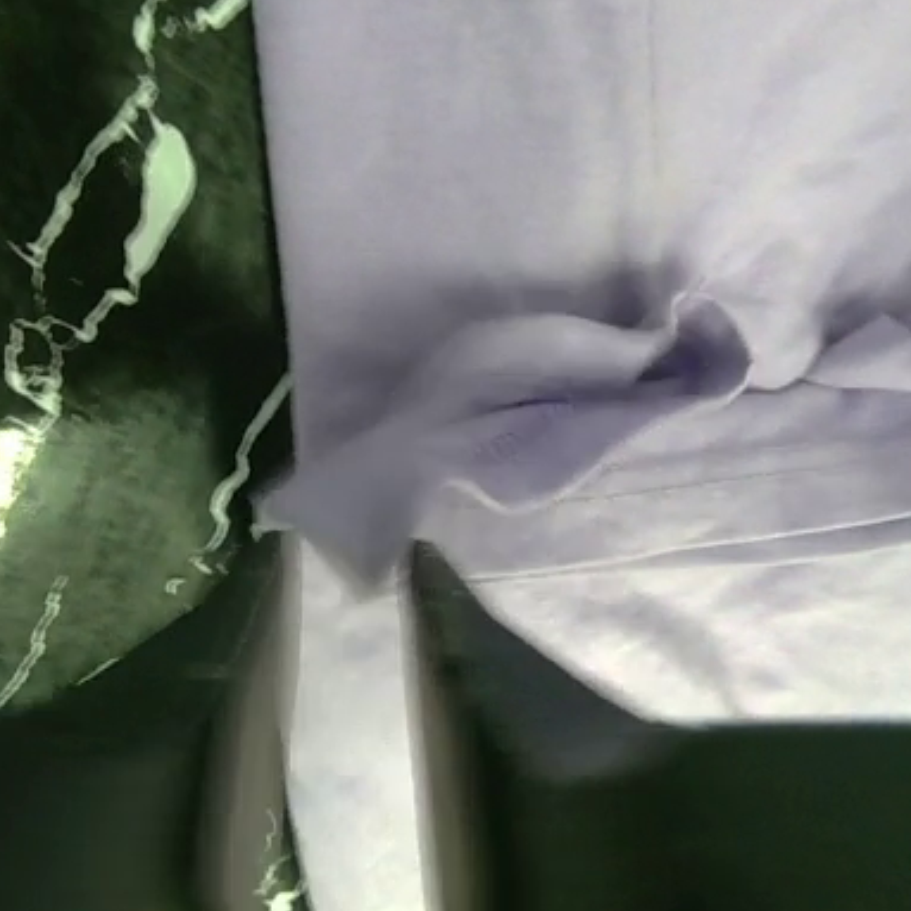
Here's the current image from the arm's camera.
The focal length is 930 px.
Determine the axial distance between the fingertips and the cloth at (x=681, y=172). About 75 mm.
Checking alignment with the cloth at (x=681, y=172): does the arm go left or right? Right.
